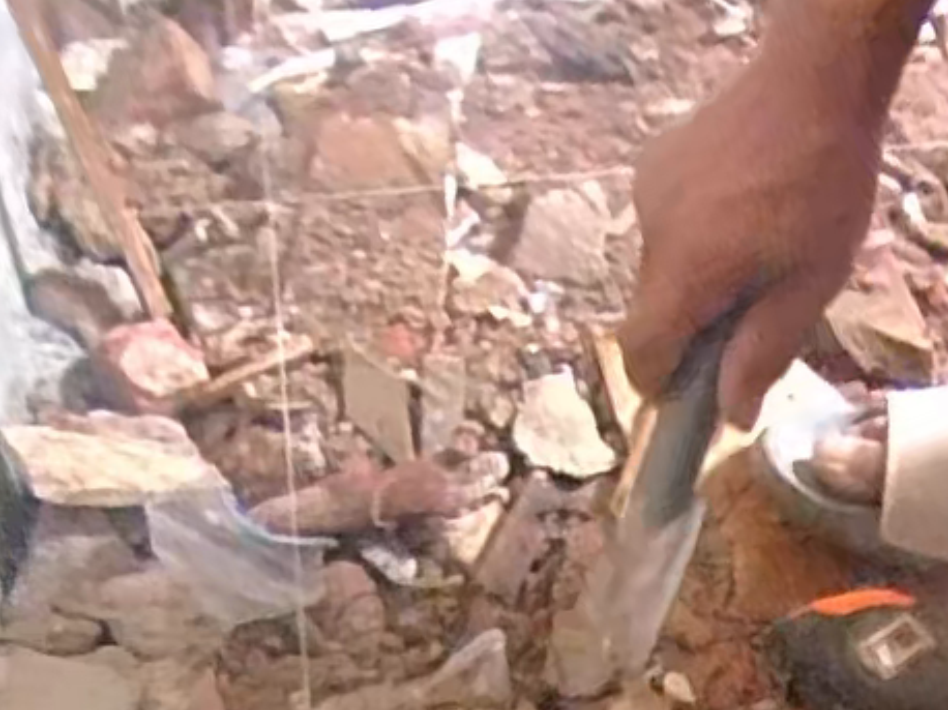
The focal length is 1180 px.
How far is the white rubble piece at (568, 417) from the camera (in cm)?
62.5
